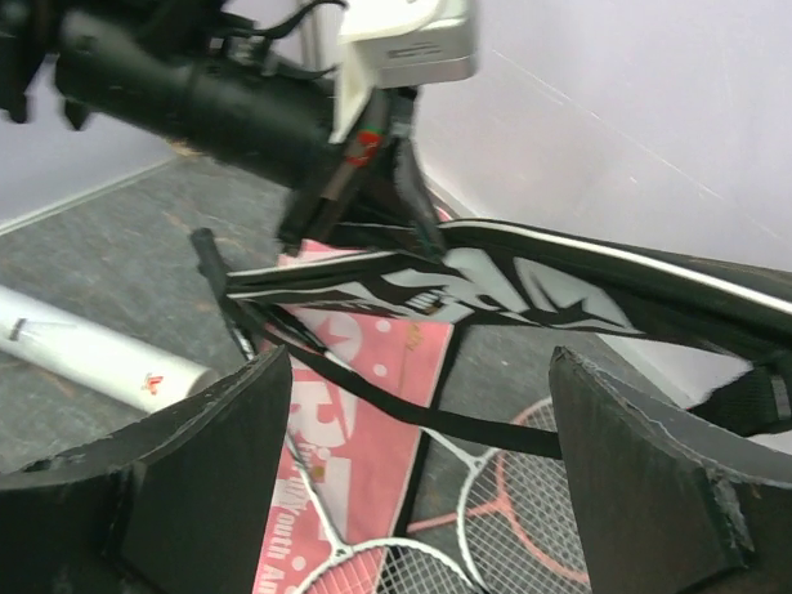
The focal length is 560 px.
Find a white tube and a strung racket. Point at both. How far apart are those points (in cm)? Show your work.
White tube: at (138, 374), depth ≈ 56.0 cm
Strung racket: at (385, 570), depth ≈ 50.7 cm
Gap across the image ≈ 30.6 cm
Depth gap = 56.0 - 50.7 = 5.3 cm
Straight-line distance = √(gap across the image² + depth gap²) = √(30.6² + 5.3²) = 31.1 cm
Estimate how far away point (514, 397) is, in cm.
64.5
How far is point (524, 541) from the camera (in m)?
0.545
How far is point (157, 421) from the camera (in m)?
0.093
